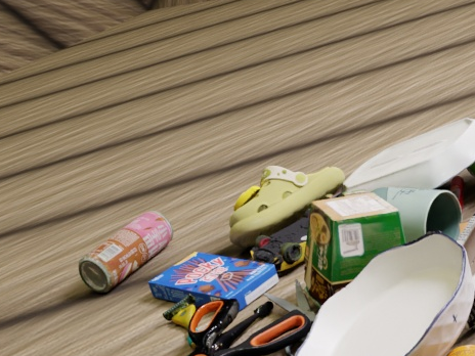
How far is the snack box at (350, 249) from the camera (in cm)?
106.0
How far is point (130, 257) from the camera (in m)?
1.282
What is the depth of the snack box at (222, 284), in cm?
118.9
